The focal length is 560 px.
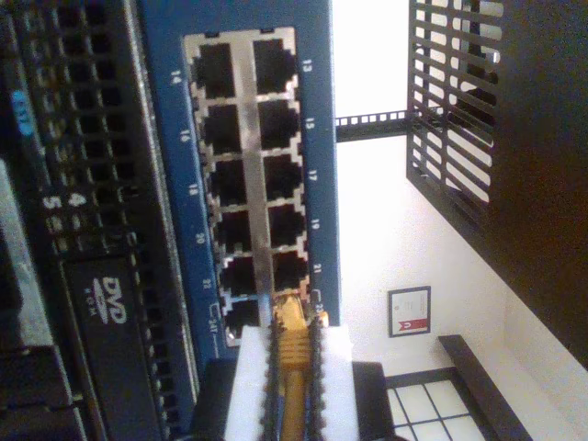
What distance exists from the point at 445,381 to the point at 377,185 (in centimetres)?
179.0

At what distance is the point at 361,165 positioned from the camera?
3.788 meters

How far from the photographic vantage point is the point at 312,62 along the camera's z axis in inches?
5.31

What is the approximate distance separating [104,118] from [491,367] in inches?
189.31

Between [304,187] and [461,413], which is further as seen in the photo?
[461,413]

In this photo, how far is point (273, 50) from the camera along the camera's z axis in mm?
133

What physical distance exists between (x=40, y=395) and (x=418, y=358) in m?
4.956

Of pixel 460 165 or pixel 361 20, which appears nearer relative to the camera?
pixel 460 165

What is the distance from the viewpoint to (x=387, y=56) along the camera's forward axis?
274.0cm

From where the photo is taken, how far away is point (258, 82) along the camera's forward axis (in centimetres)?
13.6

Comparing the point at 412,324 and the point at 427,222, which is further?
the point at 412,324

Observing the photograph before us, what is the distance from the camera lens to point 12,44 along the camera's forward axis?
0.113 meters

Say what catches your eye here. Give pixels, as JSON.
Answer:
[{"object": "cable", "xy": [291, 355]}]

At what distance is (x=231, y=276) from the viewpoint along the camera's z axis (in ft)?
0.516

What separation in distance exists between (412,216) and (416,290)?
2.497ft

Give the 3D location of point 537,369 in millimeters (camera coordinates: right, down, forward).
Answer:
(1762, 1130, 4209)

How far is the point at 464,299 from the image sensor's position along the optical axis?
15.029ft

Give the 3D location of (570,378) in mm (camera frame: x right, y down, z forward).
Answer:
(1789, 1061, 3746)
